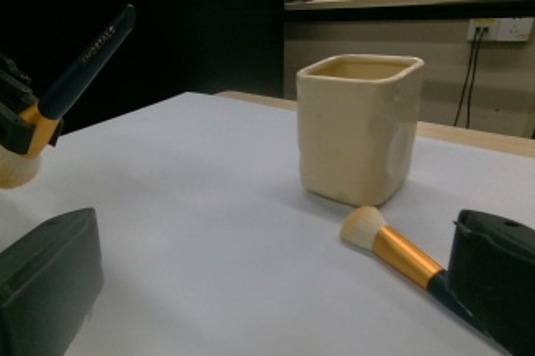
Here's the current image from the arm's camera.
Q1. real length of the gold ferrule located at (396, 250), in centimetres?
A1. 4.3

